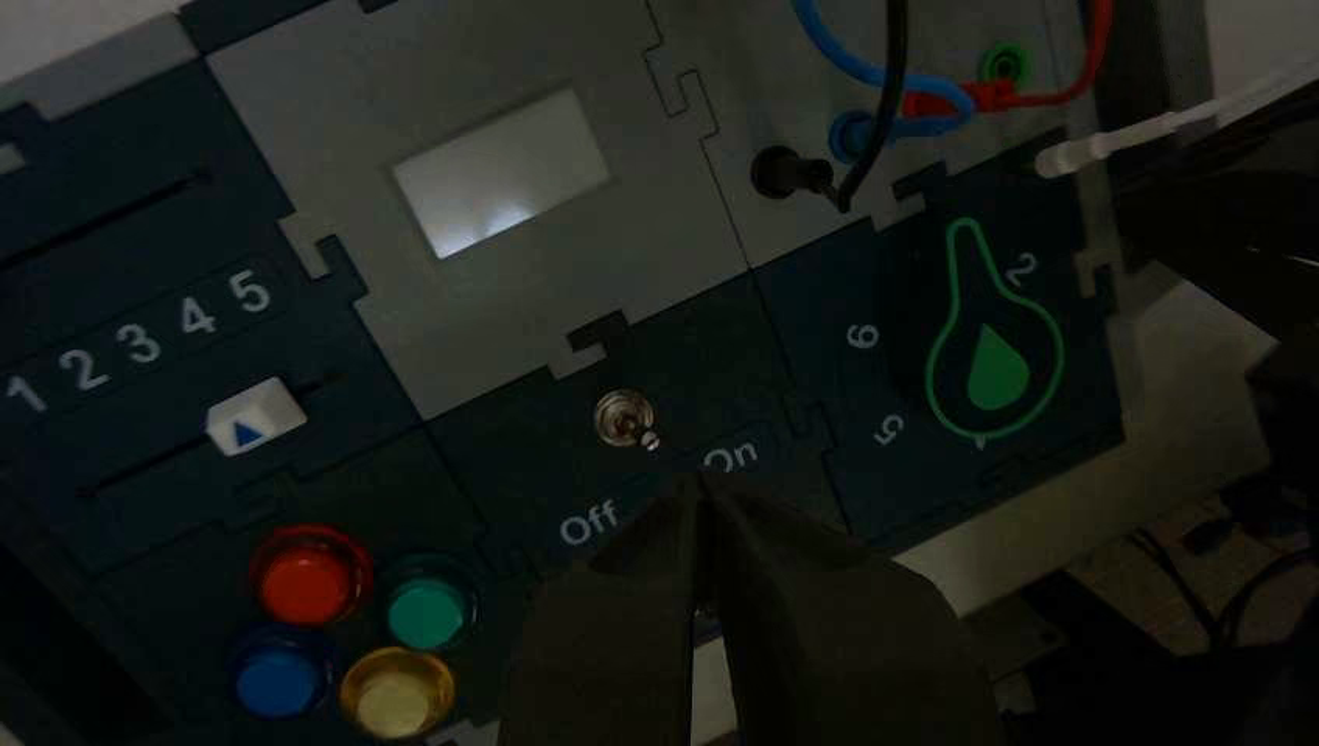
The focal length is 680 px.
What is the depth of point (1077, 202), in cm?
19.1
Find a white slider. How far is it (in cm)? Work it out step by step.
Pixel: (252, 417)
Edges: (240, 392), (265, 442)
Apparent span = sqrt((265 - 240)^2 + (442 - 392)^2) = 56 px
Real span: about 1.4 cm
Depth = focal length * real span / apparent span = 680 * 1.4 / 56 = 17.0 cm
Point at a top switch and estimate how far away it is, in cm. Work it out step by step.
Pixel: (622, 421)
Edges: (594, 419), (655, 419)
Apparent span = 655 - 594 = 61 px
Real span: about 1.7 cm
Depth = focal length * real span / apparent span = 680 * 1.7 / 61 = 19.0 cm
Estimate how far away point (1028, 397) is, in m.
0.182
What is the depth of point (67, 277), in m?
0.153
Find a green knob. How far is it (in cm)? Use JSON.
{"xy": [996, 366], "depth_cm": 17.8}
